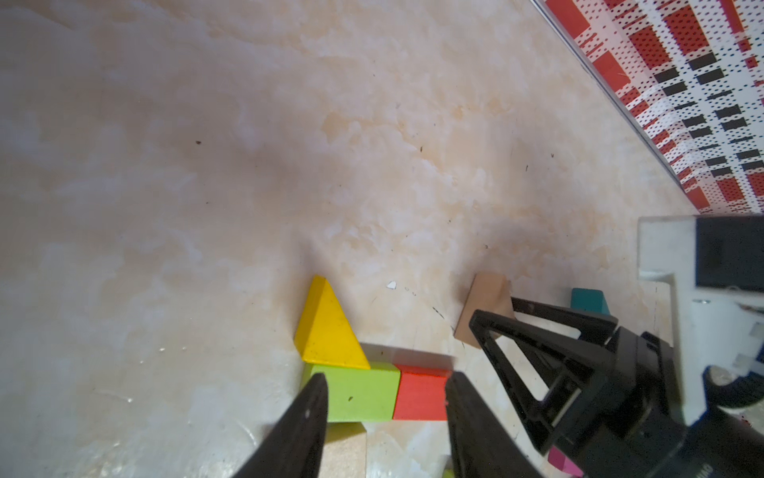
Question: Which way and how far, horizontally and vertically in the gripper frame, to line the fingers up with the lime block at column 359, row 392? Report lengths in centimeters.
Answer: left by 1.7 cm and down by 6.7 cm

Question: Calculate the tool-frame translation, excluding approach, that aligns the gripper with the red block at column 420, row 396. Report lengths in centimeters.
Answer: right by 2.3 cm and down by 8.7 cm

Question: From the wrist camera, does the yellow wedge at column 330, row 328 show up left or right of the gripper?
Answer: left

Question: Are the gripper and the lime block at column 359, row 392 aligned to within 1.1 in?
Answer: no

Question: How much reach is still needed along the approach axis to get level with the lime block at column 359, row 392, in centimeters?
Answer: 4.4 cm

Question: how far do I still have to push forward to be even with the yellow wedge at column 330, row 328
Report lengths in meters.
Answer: 0.046 m

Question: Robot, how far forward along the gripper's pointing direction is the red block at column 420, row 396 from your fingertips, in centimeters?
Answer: 5.6 cm

